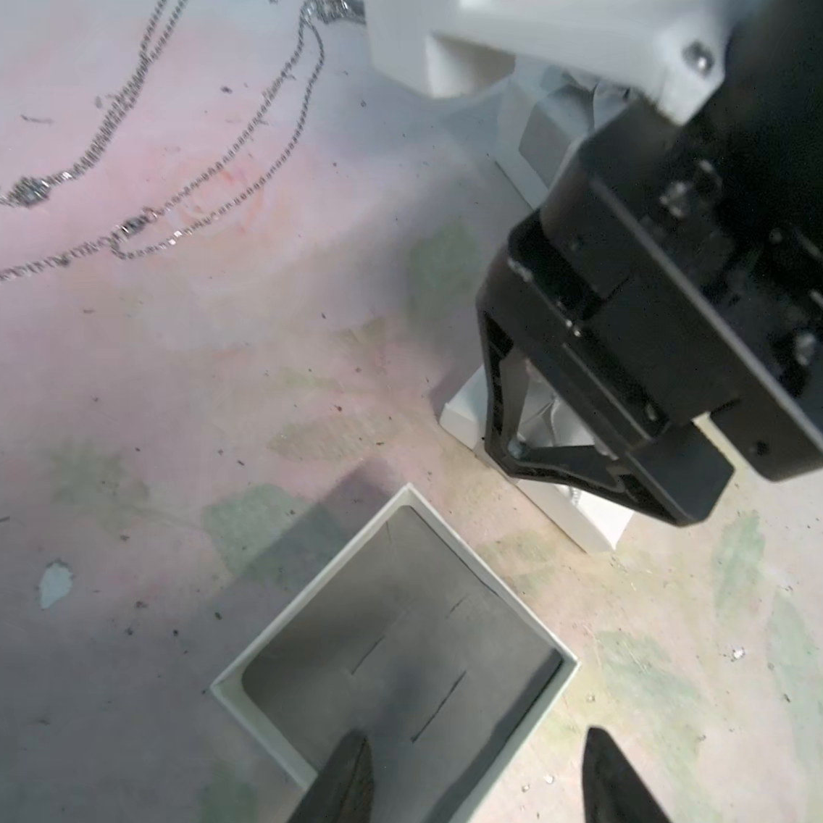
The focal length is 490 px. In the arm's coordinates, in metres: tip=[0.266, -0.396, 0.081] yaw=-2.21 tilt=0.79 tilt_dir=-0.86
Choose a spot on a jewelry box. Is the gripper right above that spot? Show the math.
Jewelry box: at (488, 760)
Spot straight below the gripper: (442, 701)
Gap right in the picture: about 0.014 m
Gap up in the picture: about -0.015 m
Picture right, in the arm's axes = (cos(yaw), sin(yaw)) = (cos(-2.21), sin(-2.21)) = (-0.597, -0.803)
Picture up, in the arm's axes = (-sin(yaw), cos(yaw)) = (0.803, -0.597)
Move = gap right * picture right + gap up * picture up = 0.014 * (-0.597, -0.803) + (-0.015) * (0.803, -0.597) = (-0.020, -0.002) m
New position = tip + move = (0.266, -0.396) + (-0.020, -0.002) = (0.246, -0.398) m
Distance to move = sqrt((-0.020)^2 + (-0.002)^2) = 0.02010 m
Lined up (within 0.02 m)? 0.02010 >= 0.02, so no
